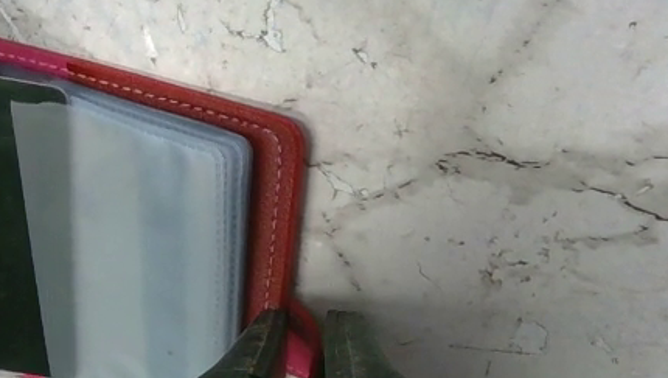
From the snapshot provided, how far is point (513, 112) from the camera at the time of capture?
0.388 feet

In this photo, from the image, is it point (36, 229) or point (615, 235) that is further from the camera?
point (36, 229)

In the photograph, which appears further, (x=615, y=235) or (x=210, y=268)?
(x=210, y=268)

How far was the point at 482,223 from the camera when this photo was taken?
0.420 ft

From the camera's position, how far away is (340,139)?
0.438ft

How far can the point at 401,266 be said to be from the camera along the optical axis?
13.9 centimetres

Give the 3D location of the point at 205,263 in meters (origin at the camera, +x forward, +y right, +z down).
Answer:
(0.146, -0.028, 0.016)

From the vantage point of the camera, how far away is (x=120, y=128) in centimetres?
14.5

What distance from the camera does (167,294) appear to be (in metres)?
0.15

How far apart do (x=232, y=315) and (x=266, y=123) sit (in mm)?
45

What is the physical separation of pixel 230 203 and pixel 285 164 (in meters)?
0.01

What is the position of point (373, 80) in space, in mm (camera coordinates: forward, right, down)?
(126, 7, -20)

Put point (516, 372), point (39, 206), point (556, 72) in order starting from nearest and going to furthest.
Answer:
point (556, 72) → point (516, 372) → point (39, 206)

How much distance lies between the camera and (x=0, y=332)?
17.6cm

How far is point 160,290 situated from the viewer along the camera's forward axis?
154 mm

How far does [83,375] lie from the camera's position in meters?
0.18

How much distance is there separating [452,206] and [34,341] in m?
0.12

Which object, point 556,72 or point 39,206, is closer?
point 556,72

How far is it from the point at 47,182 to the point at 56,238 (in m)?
0.01

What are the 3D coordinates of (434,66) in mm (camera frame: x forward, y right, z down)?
(121, 18, -22)

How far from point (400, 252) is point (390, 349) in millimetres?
25

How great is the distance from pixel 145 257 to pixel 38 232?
30 mm

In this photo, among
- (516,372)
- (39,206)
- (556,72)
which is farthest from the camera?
(39,206)
